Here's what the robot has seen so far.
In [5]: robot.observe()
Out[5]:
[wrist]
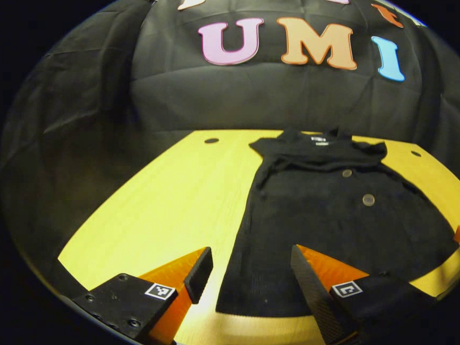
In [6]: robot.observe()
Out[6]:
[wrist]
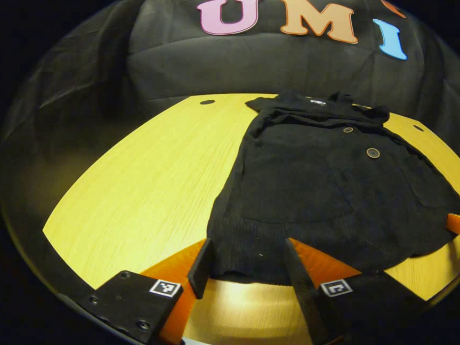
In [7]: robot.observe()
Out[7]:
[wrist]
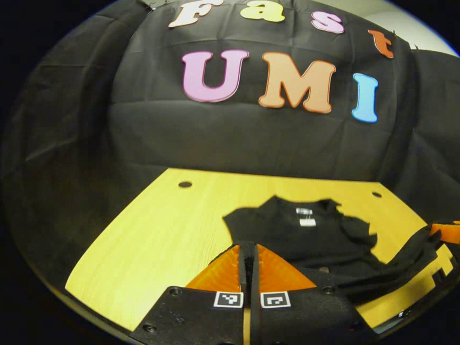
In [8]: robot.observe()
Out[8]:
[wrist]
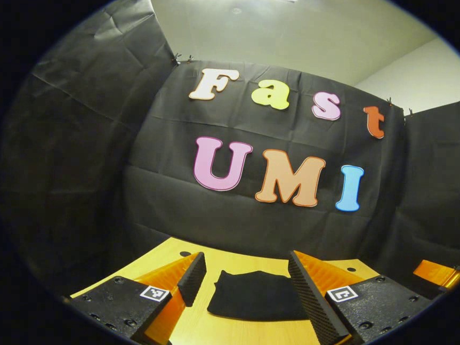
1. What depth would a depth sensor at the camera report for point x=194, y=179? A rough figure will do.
83 cm
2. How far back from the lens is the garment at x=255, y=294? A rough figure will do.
38 cm
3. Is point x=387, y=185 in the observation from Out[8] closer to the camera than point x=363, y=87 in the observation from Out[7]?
No
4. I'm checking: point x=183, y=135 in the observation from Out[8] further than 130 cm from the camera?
No
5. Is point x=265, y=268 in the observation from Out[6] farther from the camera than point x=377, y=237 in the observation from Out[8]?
No
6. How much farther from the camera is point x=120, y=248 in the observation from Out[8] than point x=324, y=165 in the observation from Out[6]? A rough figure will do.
60 cm
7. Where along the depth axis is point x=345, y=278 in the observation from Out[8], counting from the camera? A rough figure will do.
7 cm
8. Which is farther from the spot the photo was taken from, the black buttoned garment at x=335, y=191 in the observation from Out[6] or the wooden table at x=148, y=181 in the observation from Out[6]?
The wooden table
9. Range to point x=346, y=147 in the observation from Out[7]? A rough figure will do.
59 cm
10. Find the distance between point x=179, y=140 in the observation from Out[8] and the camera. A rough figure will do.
87 cm
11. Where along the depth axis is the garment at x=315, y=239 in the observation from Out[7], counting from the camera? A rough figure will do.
32 cm
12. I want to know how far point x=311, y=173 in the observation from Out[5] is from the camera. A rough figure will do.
31 cm
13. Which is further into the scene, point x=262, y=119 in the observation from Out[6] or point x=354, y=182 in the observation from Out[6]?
Point x=262, y=119 in the observation from Out[6]
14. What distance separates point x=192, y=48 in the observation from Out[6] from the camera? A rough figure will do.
51 cm
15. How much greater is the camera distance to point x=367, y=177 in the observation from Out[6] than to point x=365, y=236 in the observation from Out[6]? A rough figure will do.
5 cm
